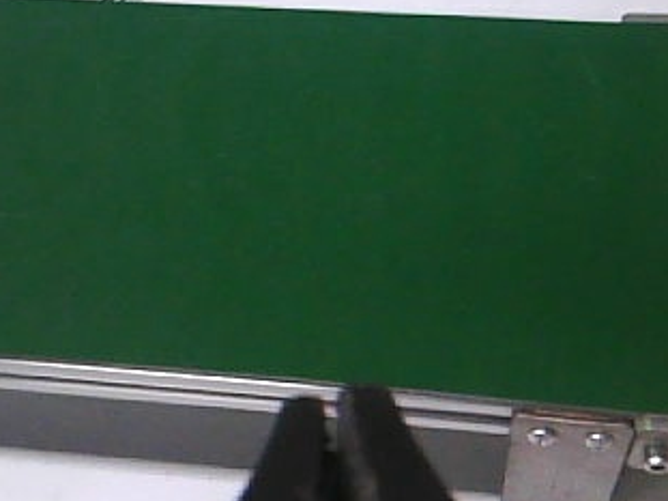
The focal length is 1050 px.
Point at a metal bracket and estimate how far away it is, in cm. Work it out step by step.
Pixel: (563, 467)
Opposite edges: (510, 455), (621, 467)
Size in the image = √((621 − 510)² + (467 − 455)²) = 112 px
True size ≈ 3.2 cm
Distance = focal length × true size / size in the image = 1050 × 3.2 / 112 = 30.0 cm
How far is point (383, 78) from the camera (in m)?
0.367
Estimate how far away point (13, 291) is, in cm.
32.8
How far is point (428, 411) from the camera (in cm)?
30.2
